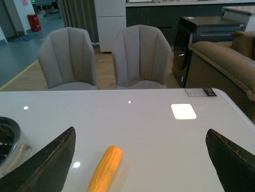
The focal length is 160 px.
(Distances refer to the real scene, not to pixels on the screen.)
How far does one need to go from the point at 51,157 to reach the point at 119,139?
0.48m

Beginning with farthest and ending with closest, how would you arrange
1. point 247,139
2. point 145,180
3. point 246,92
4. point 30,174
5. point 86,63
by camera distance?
1. point 86,63
2. point 246,92
3. point 247,139
4. point 145,180
5. point 30,174

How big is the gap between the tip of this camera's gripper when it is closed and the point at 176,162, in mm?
426

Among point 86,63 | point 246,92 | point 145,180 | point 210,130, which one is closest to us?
point 210,130

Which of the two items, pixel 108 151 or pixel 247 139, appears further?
pixel 247 139

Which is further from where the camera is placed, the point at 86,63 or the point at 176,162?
the point at 86,63

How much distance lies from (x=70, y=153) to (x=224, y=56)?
150.1 centimetres

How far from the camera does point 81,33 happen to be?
46.08 inches

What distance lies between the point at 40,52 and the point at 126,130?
98.1cm

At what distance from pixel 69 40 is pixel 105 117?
84.4 cm

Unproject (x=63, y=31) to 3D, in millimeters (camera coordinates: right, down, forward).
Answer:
(-480, -500, 1189)

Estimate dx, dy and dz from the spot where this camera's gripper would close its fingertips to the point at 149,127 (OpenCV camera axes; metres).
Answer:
(0.076, 0.089, 0.496)

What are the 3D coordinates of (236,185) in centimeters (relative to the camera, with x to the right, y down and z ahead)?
(5.3, 4.3, 7.7)

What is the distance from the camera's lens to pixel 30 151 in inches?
14.95

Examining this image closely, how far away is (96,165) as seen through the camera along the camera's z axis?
0.45 m

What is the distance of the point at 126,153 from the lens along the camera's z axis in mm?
491

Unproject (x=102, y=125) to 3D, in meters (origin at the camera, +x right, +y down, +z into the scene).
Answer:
(-0.098, 0.107, 0.609)

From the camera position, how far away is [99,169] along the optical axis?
1.289 ft

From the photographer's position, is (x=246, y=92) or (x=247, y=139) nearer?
(x=247, y=139)

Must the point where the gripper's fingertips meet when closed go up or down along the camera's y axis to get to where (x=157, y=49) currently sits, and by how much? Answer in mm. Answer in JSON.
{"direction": "up", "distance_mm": 380}

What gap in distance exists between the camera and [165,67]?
1.21 meters

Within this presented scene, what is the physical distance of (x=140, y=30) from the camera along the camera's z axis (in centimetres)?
118.9

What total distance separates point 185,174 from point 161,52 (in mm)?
922

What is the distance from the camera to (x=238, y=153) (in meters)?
0.08

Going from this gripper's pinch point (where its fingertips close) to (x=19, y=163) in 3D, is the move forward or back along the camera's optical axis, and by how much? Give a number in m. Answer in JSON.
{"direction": "forward", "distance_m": 0.252}

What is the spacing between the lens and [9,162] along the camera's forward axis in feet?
1.09

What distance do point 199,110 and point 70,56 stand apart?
1035 millimetres
